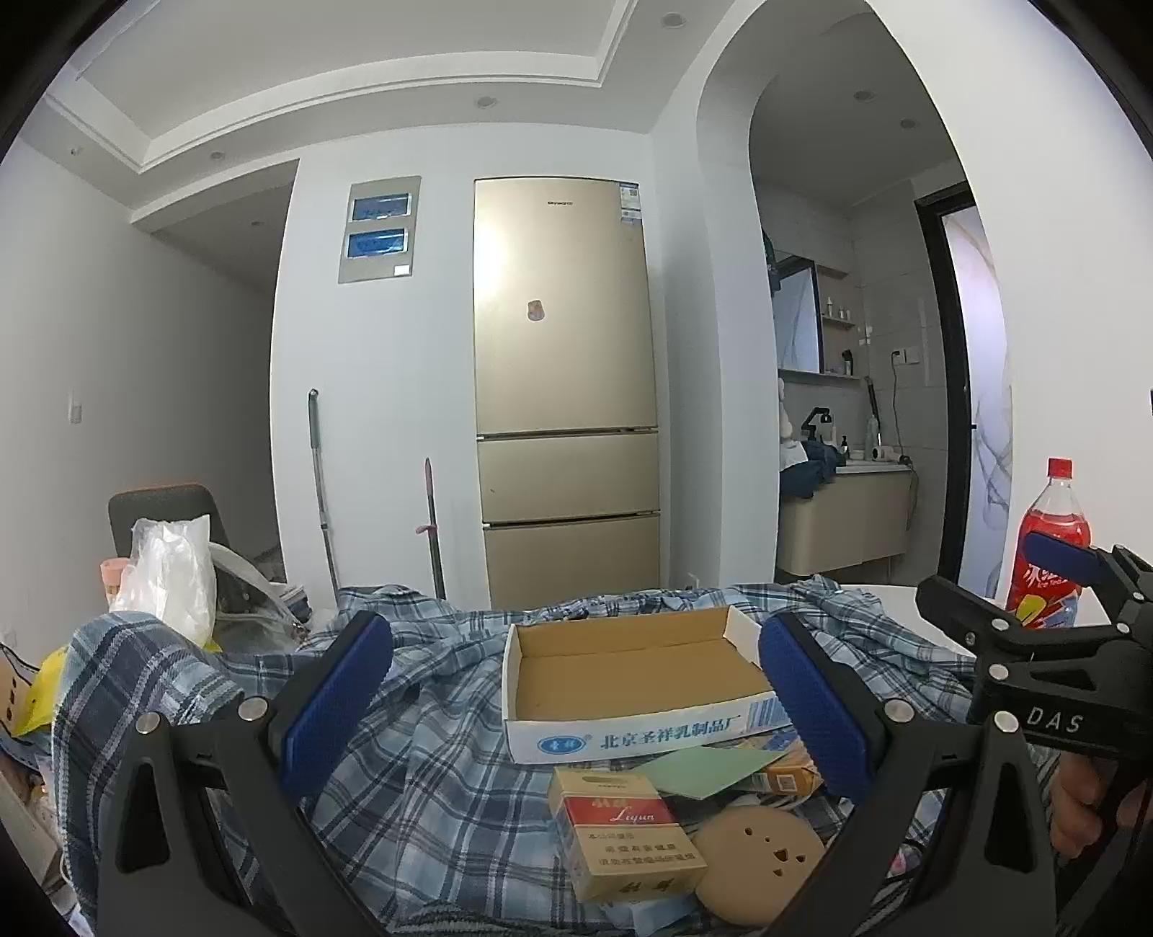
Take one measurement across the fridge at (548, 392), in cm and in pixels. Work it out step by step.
Physical size ≈ 51.2 cm
Opposite edges: (475, 395), (654, 388)
Size in the image = sqrt((654 - 475)^2 + (395 - 388)^2) = 179 px
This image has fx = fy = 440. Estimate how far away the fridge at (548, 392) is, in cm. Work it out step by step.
Depth = focal length * physical size / size in the image = 440 * 51.2 / 179 = 125.9 cm
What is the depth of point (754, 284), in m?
1.366
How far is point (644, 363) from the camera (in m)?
1.252
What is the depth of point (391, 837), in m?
0.188
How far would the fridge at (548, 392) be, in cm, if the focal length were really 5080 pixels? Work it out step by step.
Depth = focal length * physical size / size in the image = 5080 * 51.2 / 179 = 1453.1 cm
